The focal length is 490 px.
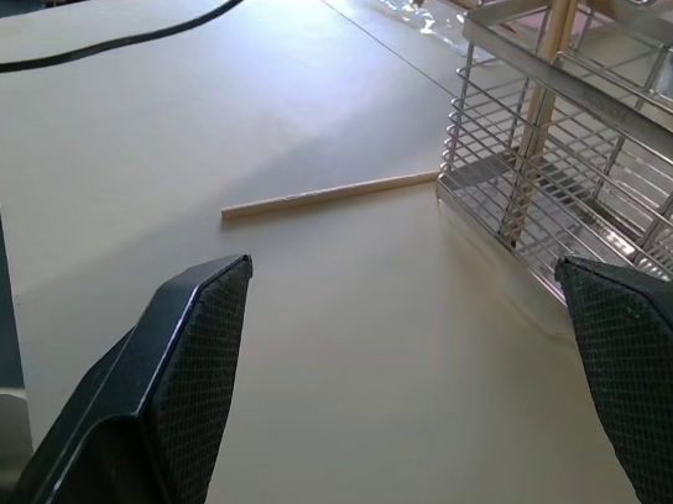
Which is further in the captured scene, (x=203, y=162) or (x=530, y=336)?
(x=203, y=162)

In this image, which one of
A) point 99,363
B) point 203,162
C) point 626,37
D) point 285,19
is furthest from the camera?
point 285,19

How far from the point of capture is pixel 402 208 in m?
0.356

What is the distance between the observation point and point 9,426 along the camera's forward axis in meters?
0.382

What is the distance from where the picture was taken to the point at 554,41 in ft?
0.890

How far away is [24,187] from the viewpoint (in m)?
0.374

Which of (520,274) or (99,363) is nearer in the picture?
(99,363)

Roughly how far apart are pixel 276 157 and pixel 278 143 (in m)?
0.018

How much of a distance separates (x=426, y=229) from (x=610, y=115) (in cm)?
15.7

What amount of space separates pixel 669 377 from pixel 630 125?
161mm

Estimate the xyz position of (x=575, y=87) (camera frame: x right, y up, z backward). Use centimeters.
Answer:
(10.3, 7.1, -20.6)

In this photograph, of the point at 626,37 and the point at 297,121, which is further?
the point at 297,121

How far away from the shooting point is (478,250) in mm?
328

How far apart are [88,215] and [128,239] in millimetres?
43

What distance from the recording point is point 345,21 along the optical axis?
56.7cm

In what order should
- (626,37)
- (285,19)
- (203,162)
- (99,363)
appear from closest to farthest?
(99,363), (626,37), (203,162), (285,19)

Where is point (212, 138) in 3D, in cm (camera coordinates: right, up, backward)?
(-10.6, 9.7, -41.3)

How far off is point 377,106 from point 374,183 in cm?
11.6

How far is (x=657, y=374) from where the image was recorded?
69 mm

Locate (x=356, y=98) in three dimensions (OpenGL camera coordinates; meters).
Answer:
(0.019, 0.146, -0.456)

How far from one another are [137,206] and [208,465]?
319 millimetres

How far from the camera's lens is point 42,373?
0.271 meters

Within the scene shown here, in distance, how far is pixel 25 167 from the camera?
15.34 inches
